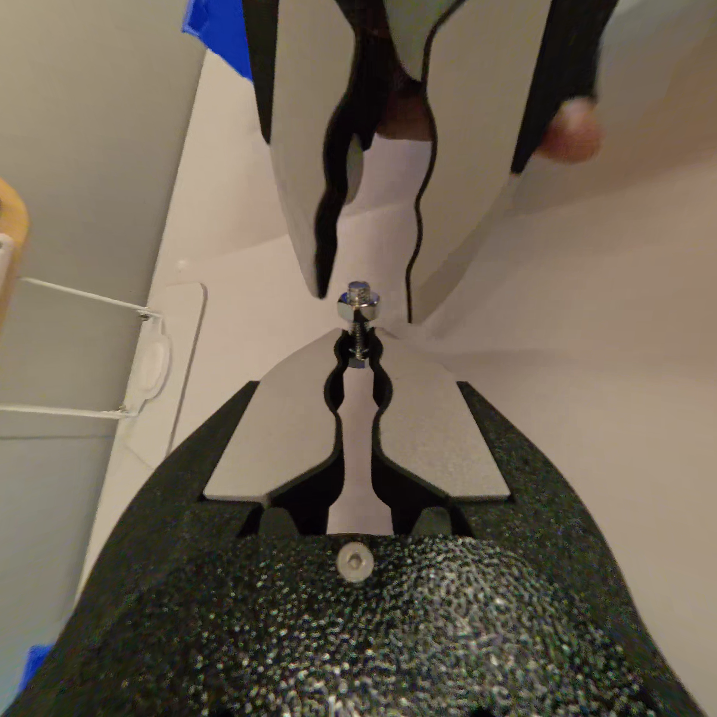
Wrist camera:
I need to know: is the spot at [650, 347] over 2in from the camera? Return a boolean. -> true
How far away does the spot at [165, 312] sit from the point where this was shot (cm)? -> ~41.2cm
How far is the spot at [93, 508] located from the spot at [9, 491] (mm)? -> ~98mm
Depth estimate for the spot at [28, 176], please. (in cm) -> ~37.6cm
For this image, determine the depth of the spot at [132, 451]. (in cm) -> ~39.4cm
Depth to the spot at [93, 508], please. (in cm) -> ~44.2cm
